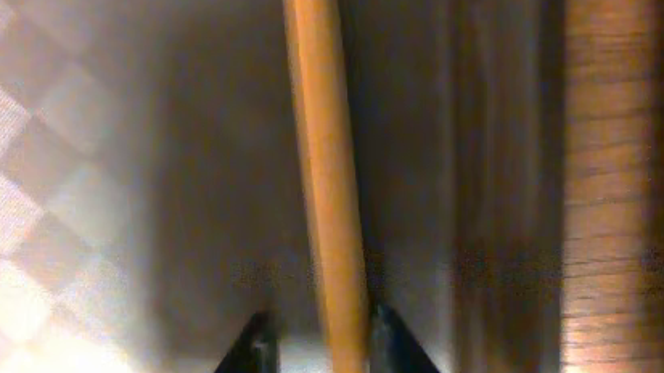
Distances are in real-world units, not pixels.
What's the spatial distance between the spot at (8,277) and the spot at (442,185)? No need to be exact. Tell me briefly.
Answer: About 0.08 m apart.
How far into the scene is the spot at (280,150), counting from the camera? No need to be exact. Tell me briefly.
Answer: Approximately 0.09 m.
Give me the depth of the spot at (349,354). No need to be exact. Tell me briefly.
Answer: Somewhere near 0.09 m.
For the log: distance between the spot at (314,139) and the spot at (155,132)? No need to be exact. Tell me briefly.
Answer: About 0.03 m apart.
